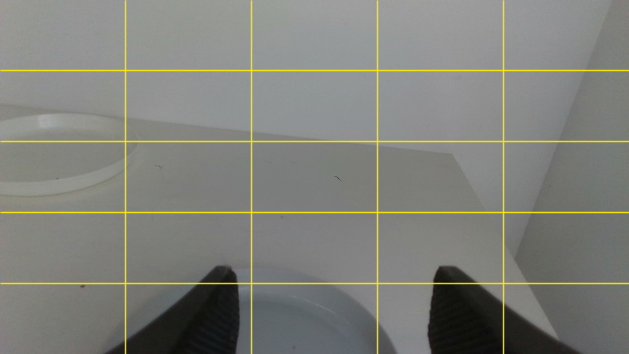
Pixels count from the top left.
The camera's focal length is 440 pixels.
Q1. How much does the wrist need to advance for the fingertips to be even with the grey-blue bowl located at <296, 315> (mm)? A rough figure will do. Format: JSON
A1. {"estimate_mm": 175}

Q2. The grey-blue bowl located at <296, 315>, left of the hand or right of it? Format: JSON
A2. {"estimate": "left"}

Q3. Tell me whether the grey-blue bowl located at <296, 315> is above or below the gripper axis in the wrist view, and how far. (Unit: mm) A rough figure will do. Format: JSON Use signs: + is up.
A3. {"up_mm": -141}

